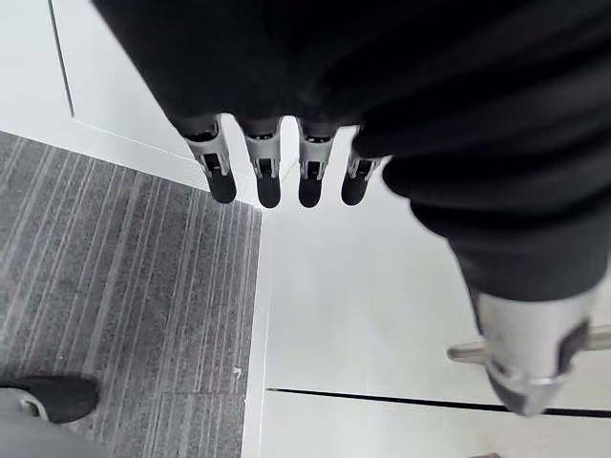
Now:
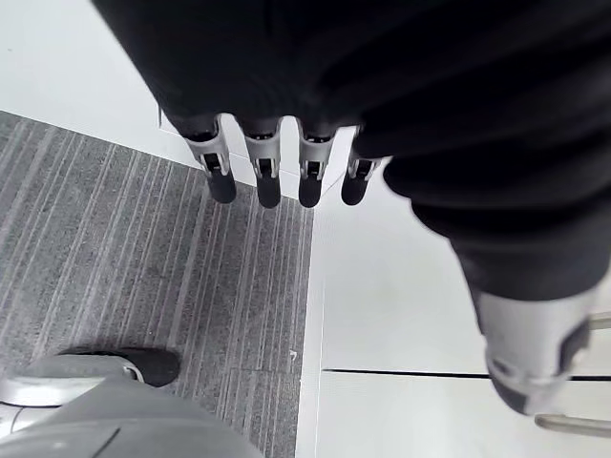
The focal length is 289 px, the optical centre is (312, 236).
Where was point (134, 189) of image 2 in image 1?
[45, 189]
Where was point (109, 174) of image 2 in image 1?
[15, 172]
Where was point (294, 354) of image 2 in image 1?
[238, 371]
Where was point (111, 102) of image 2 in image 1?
[11, 89]
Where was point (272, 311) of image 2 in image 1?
[213, 325]
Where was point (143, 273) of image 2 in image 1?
[53, 287]
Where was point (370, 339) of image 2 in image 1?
[311, 354]
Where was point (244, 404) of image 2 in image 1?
[178, 432]
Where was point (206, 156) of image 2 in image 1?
on the gripper
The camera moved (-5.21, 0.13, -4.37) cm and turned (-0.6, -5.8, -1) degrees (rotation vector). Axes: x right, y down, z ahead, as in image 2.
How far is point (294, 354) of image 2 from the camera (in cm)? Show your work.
Same point in image 1: (238, 371)
Lens distortion: small
Without the rotation = (238, 371) rotated by (0.6, 5.8, 1) degrees = (267, 364)
Disparity in x = 267 - 294 = -27 px
Pixels from centre = 267 - 312 = -45 px
Depth = (focal length × move right - pixels from centre × move ahead) / disparity = (289 × (-5.21) - (-45) × (-4.37)) / (-27) = (-1505.69 - 196.65) / (-27) = -1702.34 / (-27) = 63.0 cm
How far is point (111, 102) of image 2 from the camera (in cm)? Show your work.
Same point in image 1: (11, 89)
Lens distortion: too large to triangulate
Depth ≈ 51.9 cm
